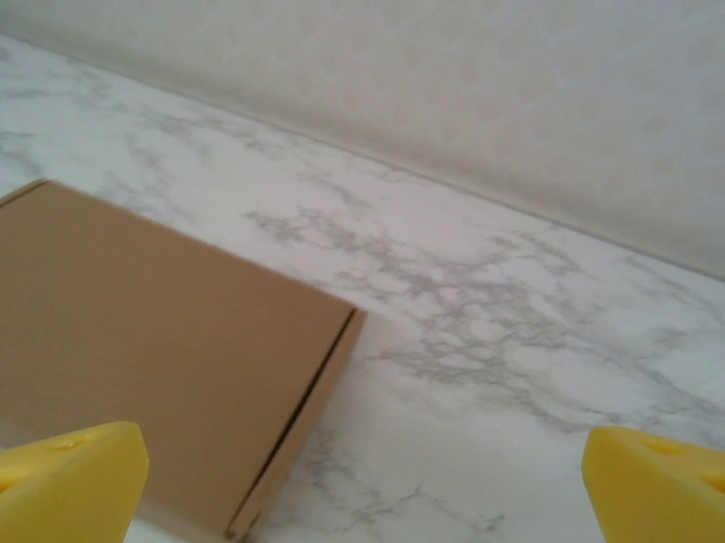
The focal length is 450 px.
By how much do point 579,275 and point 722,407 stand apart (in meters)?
0.16

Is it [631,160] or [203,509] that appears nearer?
[203,509]

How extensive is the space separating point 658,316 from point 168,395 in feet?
1.44

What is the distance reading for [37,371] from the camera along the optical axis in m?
0.25

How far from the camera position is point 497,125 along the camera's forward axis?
49.7 cm

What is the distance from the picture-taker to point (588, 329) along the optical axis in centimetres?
40.2

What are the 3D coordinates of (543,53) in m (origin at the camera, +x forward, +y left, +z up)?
(0.435, -0.178, 0.218)

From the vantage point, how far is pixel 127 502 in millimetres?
88

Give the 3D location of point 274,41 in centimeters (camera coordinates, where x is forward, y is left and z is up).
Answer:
(52.5, 10.4, 27.8)

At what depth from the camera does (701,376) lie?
0.38 m

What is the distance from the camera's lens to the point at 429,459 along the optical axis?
0.29 m

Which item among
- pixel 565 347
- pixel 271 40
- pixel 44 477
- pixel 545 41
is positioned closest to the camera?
pixel 44 477

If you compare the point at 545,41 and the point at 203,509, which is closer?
the point at 203,509

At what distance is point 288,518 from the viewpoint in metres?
0.26

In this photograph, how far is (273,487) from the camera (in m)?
0.23

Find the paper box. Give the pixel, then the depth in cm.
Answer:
[147, 372], 25.5 cm

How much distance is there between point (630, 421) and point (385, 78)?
417 mm

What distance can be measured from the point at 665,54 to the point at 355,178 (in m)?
0.32
